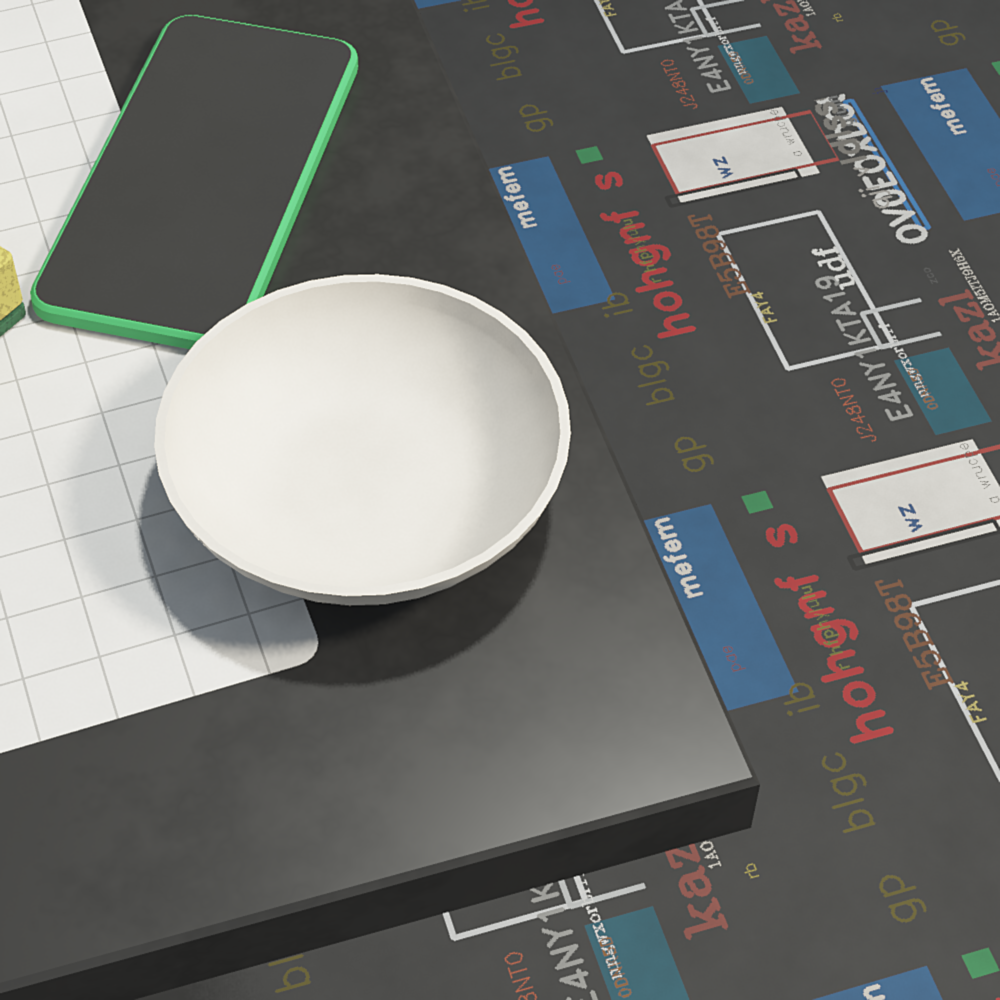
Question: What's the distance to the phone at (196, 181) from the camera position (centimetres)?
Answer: The phone at (196, 181) sits about 75.3cm away.

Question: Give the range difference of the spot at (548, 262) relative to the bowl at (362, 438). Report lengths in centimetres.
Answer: It's 107.6cm farther away.

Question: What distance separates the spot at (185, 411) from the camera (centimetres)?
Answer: The depth is 66.9cm.

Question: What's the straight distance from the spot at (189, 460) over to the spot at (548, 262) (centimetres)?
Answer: My estimate is 112.4cm.

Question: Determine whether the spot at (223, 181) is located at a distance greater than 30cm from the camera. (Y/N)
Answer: Y

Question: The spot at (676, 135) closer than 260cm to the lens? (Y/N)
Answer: Y

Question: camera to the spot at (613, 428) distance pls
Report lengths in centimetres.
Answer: 165.8cm.

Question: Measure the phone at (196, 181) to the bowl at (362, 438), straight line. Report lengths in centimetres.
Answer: Looks like 12.9cm.

